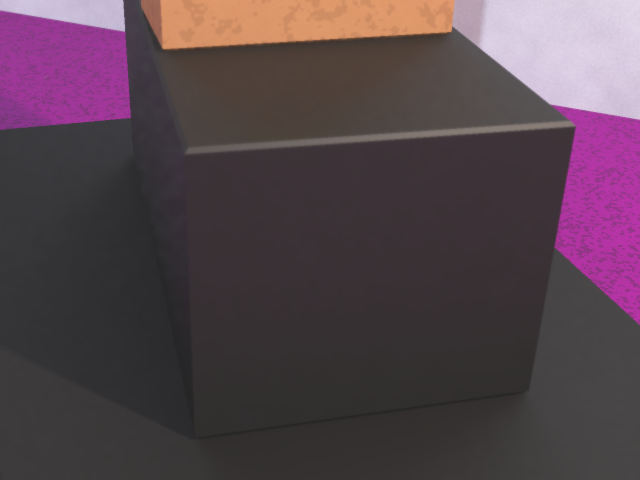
Between the surface at (409, 202) and the surface at (176, 347), the object deeper in the scene is the surface at (176, 347).
Between the surface at (267, 279) and the surface at (27, 154), the object deeper in the scene is the surface at (27, 154).
Between the surface at (578, 180) and the box at (345, 222), the object deeper in the scene is the surface at (578, 180).
Between the surface at (623, 296) and the surface at (509, 344), the object deeper in the scene is the surface at (623, 296).
The segment joining the surface at (176, 347) and the box at (345, 222) has a length of two inches.
